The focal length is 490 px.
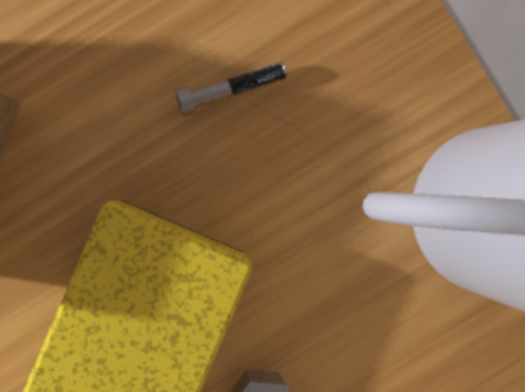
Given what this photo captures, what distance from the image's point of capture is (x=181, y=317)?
0.184 meters

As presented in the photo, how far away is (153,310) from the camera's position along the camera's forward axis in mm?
183

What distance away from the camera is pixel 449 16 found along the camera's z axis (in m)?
0.229

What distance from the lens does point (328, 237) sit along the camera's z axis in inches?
8.77

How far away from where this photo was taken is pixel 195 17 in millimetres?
212

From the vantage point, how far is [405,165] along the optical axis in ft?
0.746

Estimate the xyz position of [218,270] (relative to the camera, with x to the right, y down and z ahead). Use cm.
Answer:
(-1.7, 2.8, 18.6)

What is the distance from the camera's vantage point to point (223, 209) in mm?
215

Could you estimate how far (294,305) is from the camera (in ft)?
0.726

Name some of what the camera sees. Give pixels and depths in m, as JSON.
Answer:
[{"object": "sponge", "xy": [133, 335], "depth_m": 0.182}, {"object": "bolt", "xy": [227, 88], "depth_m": 0.204}]
